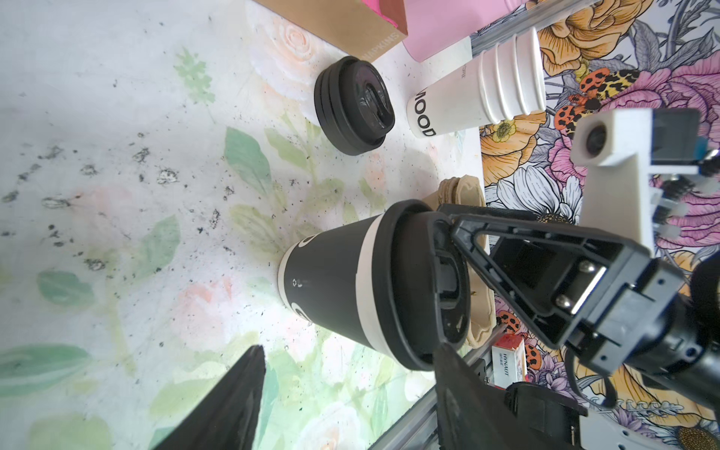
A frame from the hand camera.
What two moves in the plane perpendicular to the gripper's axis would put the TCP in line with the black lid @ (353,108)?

Right by 0.2 cm and up by 6.7 cm.

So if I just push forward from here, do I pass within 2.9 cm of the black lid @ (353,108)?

No.

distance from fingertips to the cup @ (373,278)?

About 3.9 cm.

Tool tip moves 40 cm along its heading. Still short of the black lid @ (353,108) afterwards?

No.

